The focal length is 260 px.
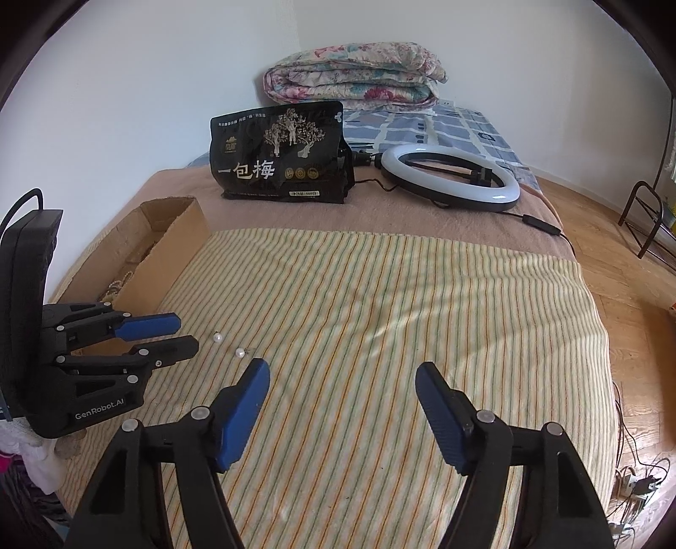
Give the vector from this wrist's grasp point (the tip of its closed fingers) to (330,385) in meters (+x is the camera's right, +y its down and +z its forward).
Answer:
(-0.008, 0.035, 0.065)

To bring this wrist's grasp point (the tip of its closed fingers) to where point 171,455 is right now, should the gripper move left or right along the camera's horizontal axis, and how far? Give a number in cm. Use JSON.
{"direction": "left", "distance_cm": 5.3}

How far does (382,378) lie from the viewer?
0.194m

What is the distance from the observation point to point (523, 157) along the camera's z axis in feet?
3.687

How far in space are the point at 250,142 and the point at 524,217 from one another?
17.23 inches

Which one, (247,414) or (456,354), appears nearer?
(247,414)

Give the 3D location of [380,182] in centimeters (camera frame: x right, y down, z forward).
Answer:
(6.8, -18.3, 39.6)

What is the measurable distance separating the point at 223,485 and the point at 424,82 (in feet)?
3.838

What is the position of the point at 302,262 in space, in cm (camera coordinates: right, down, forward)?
(-4.1, -3.5, 28.3)

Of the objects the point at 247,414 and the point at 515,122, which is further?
the point at 515,122

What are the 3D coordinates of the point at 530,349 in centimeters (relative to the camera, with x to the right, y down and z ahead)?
(17.5, 5.1, 18.8)

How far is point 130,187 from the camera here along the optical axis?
50.8cm

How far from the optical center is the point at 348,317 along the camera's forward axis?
23.4 cm

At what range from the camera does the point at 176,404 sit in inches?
7.32

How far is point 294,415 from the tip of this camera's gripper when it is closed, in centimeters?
8.4

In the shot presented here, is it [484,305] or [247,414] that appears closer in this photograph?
[247,414]

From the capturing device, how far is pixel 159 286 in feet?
0.841

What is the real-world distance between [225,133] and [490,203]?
425 mm

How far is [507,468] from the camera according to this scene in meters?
0.047

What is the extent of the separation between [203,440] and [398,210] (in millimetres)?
345

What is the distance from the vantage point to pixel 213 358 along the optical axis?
0.215 metres

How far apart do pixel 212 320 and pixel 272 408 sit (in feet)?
0.374

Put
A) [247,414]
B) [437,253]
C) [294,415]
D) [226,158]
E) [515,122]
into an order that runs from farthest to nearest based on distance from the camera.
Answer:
[515,122], [226,158], [437,253], [294,415], [247,414]

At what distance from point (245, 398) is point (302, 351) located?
5.07 inches

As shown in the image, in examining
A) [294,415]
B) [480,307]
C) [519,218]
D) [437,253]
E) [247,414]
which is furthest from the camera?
[519,218]

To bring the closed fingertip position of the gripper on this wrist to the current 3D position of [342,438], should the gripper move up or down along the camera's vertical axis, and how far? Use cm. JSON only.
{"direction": "down", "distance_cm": 6.8}

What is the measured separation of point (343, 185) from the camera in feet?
1.143
